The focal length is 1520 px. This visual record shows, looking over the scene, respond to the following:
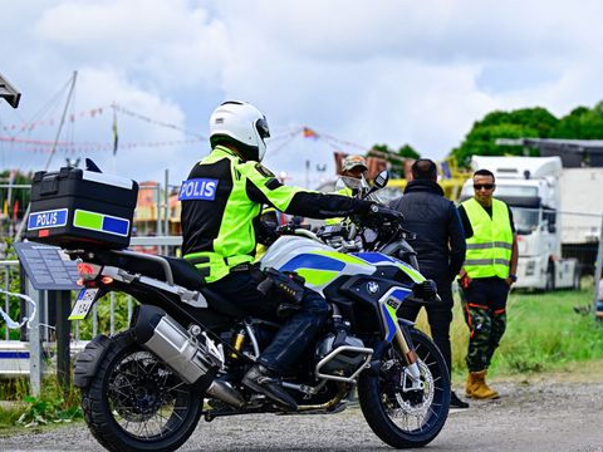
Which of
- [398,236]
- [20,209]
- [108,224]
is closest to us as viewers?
[108,224]

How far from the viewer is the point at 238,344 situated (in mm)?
8143

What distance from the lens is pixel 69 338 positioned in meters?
11.4

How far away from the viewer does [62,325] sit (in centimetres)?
1136

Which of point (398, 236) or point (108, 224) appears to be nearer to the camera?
point (108, 224)

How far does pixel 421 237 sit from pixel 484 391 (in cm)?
161

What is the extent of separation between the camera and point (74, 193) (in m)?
7.64

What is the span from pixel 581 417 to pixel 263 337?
3285mm

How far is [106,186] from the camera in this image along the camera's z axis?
25.6 feet

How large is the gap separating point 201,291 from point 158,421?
708 mm

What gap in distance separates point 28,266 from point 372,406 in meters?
3.47

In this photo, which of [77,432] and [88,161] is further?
[77,432]

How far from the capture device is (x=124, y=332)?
7.77 meters

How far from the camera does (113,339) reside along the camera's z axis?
7728 millimetres

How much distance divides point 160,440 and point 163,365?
39 centimetres

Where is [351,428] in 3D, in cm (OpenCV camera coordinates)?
(33, 134, 1002)

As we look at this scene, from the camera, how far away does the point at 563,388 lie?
1346 centimetres

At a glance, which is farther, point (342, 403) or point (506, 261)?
point (506, 261)

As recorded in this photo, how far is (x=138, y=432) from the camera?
308 inches

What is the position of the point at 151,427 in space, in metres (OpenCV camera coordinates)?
(-0.78, 1.04, 7.89)

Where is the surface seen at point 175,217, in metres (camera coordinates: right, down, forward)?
(-1.62, -0.10, 19.51)

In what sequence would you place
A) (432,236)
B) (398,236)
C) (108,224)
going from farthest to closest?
(432,236)
(398,236)
(108,224)

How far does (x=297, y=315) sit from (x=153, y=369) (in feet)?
2.91
